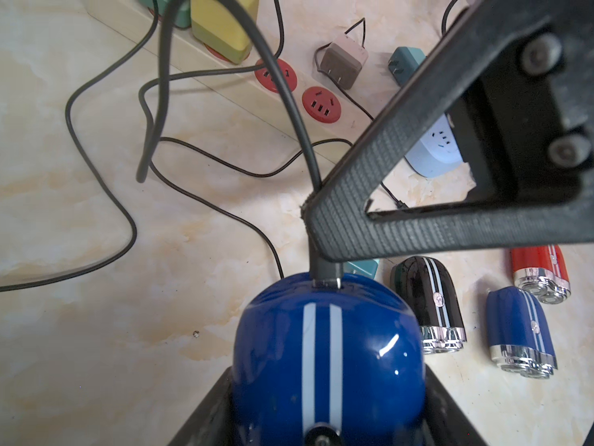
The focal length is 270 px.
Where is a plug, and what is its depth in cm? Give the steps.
Position in the image: (344, 59)
Endpoints: (331, 78), (357, 43)
Span in pixels = √((357 − 331)² + (78 − 43)²) = 44 px
Actual span ≈ 4.9 cm
Depth = focal length × actual span ÷ span in pixels = 270 × 4.9 ÷ 44 = 30.1 cm
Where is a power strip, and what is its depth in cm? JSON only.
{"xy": [124, 15], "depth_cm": 20.6}
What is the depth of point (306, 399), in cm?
6.6
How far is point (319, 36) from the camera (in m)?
0.331
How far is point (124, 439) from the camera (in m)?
0.135
